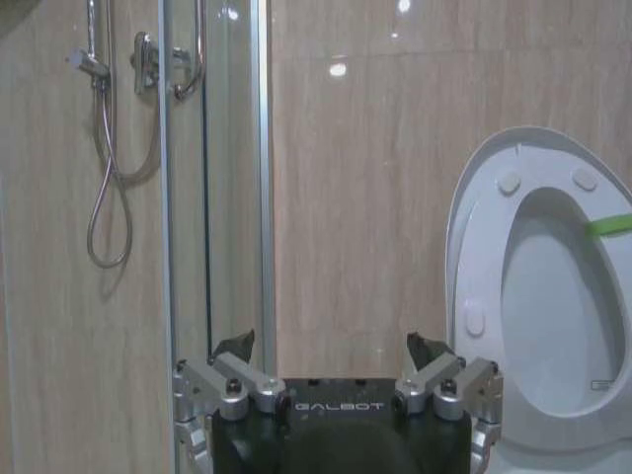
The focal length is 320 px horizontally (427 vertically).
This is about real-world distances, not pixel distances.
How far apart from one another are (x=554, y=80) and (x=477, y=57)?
0.662ft

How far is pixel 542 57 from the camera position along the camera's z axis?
0.85 meters

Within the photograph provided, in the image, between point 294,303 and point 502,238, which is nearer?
point 502,238

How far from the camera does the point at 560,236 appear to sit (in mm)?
609

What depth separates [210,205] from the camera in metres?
0.54

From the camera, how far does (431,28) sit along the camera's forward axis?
0.89m

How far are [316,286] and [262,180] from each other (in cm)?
26.4

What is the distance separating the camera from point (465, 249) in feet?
1.93

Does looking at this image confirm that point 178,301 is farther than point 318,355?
No

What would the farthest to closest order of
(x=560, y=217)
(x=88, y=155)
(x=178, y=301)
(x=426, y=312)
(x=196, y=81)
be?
(x=88, y=155), (x=426, y=312), (x=560, y=217), (x=196, y=81), (x=178, y=301)

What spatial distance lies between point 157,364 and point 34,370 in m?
0.37

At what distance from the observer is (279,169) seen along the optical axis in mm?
920

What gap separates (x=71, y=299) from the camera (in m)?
0.96

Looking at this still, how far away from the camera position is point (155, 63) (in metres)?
0.85

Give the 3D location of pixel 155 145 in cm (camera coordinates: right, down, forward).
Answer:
(-47.4, -20.6, 94.9)

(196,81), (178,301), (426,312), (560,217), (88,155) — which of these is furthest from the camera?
(88,155)

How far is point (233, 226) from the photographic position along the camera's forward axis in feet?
2.31

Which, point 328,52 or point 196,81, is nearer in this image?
point 196,81

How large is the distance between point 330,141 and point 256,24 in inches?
12.44

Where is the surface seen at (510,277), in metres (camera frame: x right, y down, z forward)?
(0.380, 0.057, 0.626)

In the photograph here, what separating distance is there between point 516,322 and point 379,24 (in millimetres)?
677

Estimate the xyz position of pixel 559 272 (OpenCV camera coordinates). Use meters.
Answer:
(0.467, 0.048, 0.611)

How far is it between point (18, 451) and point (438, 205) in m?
1.31
